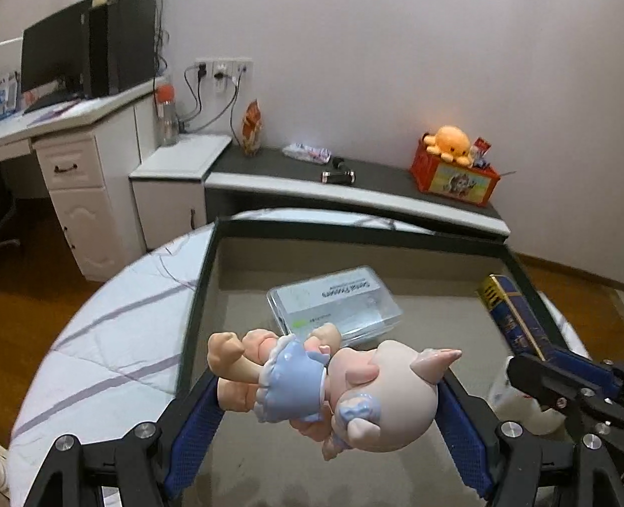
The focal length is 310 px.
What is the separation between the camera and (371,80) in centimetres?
108.3

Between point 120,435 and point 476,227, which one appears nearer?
point 120,435

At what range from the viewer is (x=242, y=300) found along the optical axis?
246 mm

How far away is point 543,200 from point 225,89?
65.94 inches

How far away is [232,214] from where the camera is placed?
108.0 centimetres

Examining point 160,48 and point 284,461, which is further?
point 160,48

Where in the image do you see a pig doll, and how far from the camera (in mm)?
(328, 389), 92 mm

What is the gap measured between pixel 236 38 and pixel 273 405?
51.19 inches

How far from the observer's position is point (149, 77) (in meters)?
0.96

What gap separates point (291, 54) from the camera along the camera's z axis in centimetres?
102.7

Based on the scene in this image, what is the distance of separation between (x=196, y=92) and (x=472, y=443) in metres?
1.39

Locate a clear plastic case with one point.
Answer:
(335,304)

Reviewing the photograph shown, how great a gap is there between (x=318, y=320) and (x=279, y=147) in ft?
3.96

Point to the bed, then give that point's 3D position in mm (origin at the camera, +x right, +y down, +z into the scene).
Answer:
(98, 336), at (-172, 61, 196)

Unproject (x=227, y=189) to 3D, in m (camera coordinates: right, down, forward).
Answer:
(-0.289, -0.221, 1.014)

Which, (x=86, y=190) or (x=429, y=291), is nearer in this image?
(x=429, y=291)

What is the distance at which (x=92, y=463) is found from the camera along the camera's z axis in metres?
0.05

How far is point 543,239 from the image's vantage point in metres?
1.49

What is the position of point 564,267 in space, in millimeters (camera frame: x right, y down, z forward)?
(1745, 42, 1606)

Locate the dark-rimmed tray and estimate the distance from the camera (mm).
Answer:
(198, 296), 179 mm

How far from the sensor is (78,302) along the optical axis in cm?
99.7
